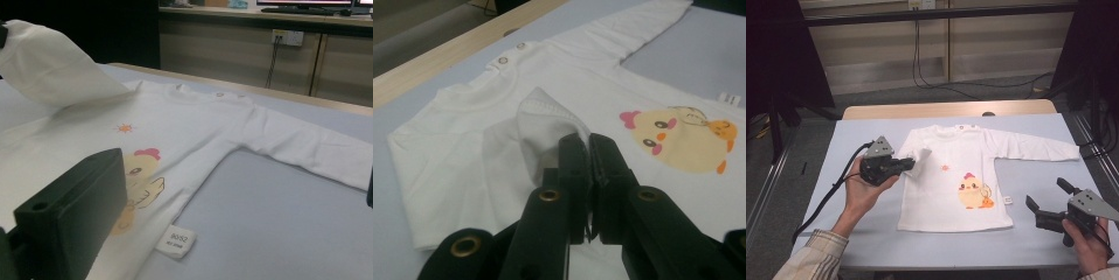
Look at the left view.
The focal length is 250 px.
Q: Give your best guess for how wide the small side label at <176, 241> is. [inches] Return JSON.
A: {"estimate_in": 1}
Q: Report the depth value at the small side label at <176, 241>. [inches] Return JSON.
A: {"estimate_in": 7}
